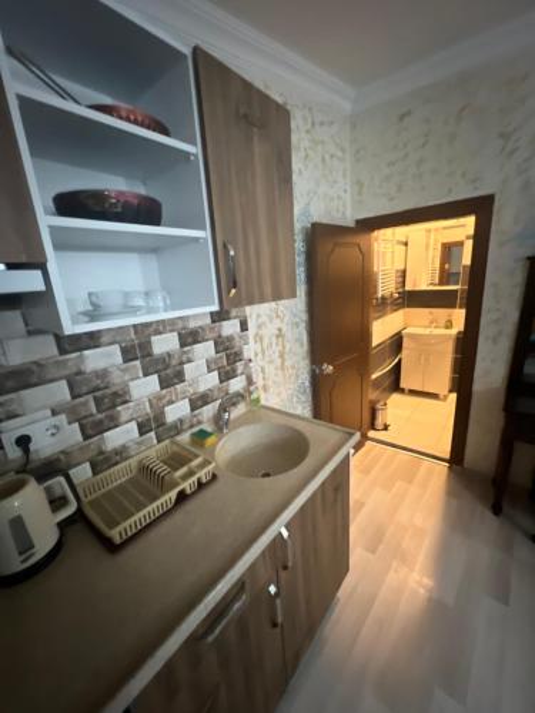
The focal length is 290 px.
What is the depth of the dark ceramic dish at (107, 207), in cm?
69.8
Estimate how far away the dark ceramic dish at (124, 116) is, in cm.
73.4
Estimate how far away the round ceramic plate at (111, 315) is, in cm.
79.4
